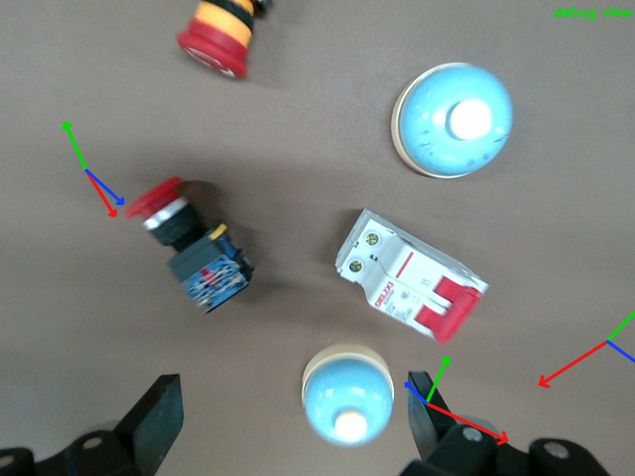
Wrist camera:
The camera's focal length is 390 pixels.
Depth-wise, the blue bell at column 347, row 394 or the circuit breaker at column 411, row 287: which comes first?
the circuit breaker
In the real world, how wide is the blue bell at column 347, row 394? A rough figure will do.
roughly 6 cm
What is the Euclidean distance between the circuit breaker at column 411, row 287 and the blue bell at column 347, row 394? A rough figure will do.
roughly 9 cm
